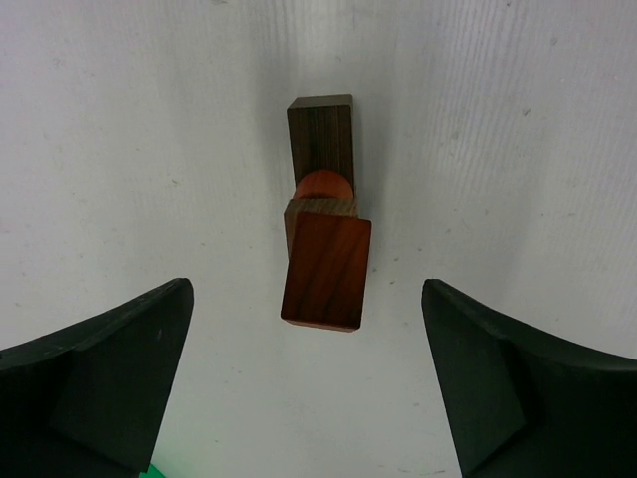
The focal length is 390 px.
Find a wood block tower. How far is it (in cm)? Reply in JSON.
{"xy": [320, 139], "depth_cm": 18.6}
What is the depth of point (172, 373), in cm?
13.3
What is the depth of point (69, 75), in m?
0.217
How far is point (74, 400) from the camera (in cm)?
8.1
